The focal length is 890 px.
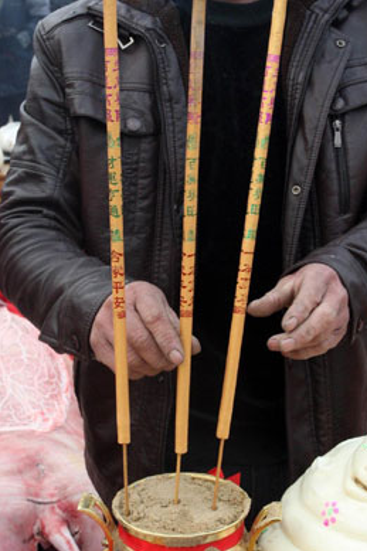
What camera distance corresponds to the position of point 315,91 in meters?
1.48

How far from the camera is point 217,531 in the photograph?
0.99 metres

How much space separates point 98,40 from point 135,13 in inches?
3.0

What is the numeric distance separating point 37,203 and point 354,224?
1.79ft

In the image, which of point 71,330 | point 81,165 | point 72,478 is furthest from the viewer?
point 72,478

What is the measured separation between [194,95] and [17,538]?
111 cm

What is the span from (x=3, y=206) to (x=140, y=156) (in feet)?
0.80

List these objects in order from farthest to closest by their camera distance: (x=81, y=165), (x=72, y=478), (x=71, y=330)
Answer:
1. (x=72, y=478)
2. (x=81, y=165)
3. (x=71, y=330)

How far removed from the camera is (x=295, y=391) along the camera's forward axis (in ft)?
5.15

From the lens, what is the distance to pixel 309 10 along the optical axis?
4.94ft

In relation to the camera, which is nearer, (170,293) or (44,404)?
(170,293)

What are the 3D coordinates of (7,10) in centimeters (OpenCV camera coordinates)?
(-108, -162, 543)

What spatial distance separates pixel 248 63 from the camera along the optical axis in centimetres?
151

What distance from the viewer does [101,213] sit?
153 cm

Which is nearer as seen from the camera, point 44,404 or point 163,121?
point 163,121

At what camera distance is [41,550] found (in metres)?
1.86

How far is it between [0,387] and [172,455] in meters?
0.61

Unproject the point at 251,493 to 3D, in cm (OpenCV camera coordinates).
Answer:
(13, 41, 171)

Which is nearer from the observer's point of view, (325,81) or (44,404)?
(325,81)

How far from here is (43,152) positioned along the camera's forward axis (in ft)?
4.94

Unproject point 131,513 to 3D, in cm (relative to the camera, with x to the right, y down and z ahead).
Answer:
(-6, 28, 106)

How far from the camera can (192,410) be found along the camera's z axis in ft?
5.49

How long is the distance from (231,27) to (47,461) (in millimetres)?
975
